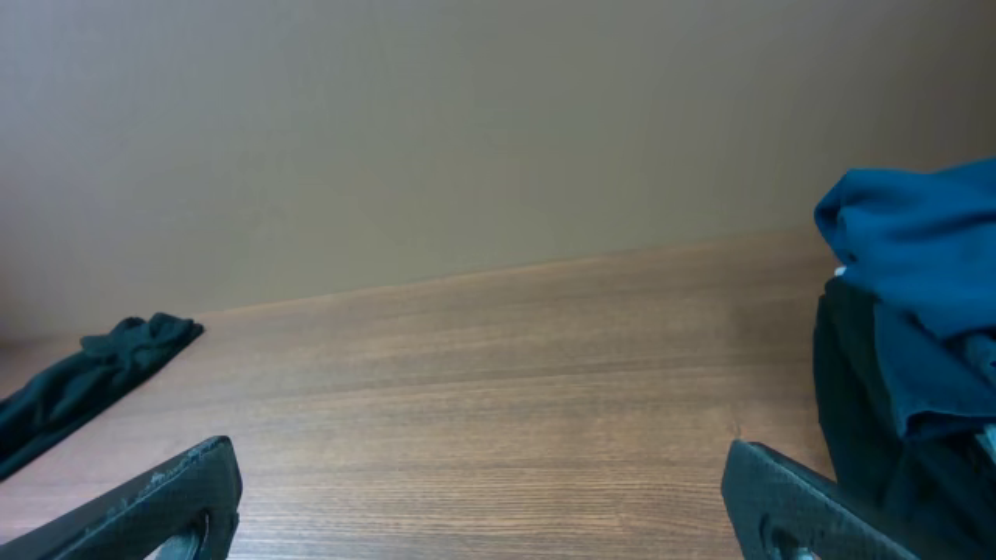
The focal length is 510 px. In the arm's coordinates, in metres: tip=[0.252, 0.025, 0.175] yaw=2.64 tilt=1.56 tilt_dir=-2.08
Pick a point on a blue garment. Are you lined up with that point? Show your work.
Blue garment: at (904, 223)
Going straight down, the gripper lands: below the picture
Error right in the picture ≈ 0.225 m
Error up in the picture ≈ 0.202 m
Picture right, in the arm's axes = (cos(yaw), sin(yaw)) = (cos(2.64), sin(2.64)) = (-0.877, 0.481)
Picture up, in the arm's axes = (-sin(yaw), cos(yaw)) = (-0.481, -0.877)
Move = error right × picture right + error up × picture up = 0.225 × (-0.877, 0.481) + 0.202 × (-0.481, -0.877) = (-0.294, -0.069) m
Goal = tip + move = (0.252, 0.025) + (-0.294, -0.069) = (-0.042, -0.044) m
Length of the move = √((-0.294)² + (-0.069)²) = 0.302 m
Lined up (within 0.02 m)? 0.302 ≥ 0.02, so no
